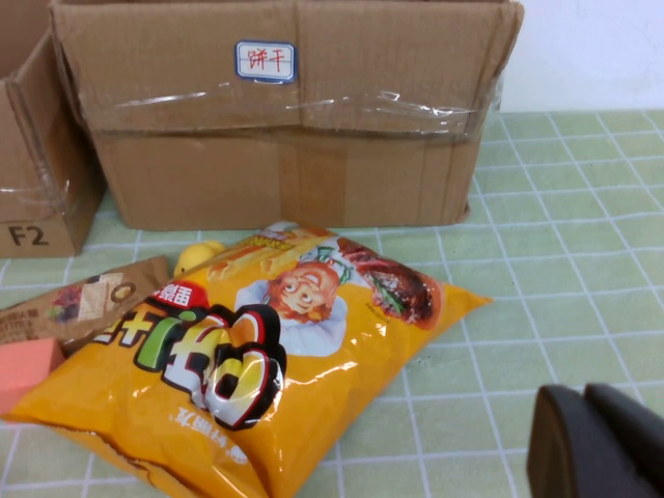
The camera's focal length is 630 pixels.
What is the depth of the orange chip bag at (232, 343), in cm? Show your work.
Physical size ≈ 12.9 cm
Endpoints: (172, 282), (332, 443)
Apparent size = sqrt((332 - 172)^2 + (443 - 282)^2) = 227 px
Depth = focal length * physical size / apparent size = 630 * 12.9 / 227 = 35.8 cm
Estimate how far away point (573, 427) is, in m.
0.098
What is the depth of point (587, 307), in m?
0.464
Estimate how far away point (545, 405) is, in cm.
11.0
